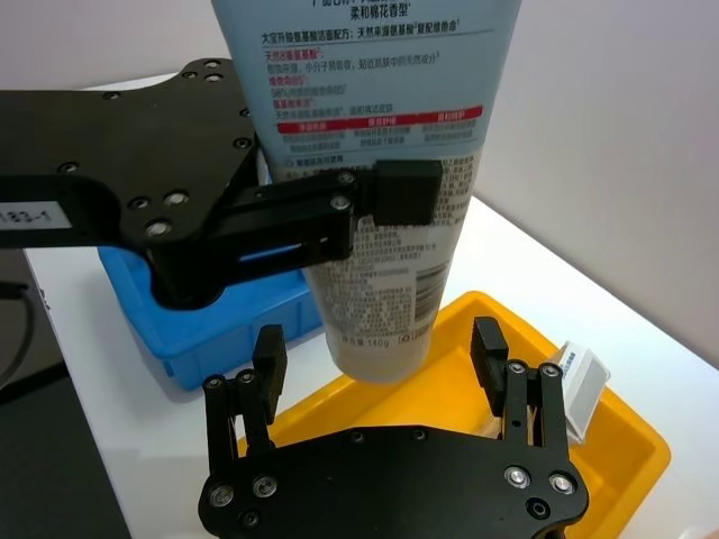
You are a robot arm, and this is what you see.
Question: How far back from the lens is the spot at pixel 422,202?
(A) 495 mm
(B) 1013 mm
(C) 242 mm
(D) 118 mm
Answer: D

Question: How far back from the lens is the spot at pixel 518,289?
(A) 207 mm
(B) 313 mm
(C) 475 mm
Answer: C

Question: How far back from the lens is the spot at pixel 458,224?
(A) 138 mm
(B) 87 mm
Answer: A

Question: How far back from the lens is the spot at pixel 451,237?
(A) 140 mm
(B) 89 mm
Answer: A

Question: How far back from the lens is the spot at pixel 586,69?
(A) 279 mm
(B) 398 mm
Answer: B

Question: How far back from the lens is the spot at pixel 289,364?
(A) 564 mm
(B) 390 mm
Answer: B

